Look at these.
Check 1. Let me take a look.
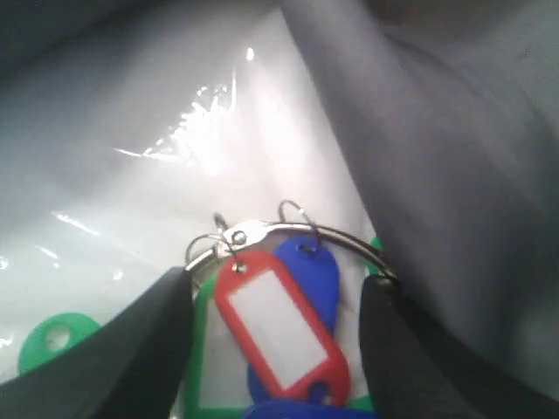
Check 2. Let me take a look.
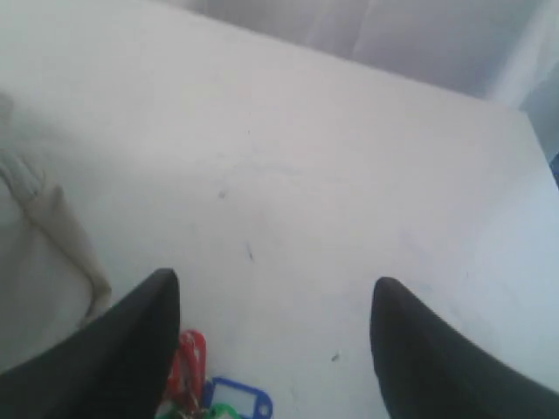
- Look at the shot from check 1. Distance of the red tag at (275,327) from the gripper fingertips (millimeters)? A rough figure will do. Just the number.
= 7
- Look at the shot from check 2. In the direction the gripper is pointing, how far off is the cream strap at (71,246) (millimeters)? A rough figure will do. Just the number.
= 148
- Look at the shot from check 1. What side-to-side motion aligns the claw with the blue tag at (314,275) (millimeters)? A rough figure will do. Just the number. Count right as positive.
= 11
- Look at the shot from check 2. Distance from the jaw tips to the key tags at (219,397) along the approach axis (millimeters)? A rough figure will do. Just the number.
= 121
